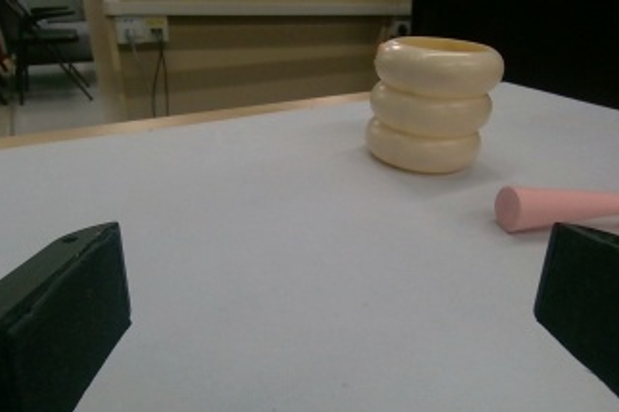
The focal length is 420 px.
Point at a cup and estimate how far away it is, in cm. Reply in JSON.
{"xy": [437, 71], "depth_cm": 31.5}
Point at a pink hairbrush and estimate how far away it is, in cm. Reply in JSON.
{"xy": [531, 207], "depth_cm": 27.0}
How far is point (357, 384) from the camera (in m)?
0.179
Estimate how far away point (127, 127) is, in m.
0.478
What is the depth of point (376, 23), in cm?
184.9
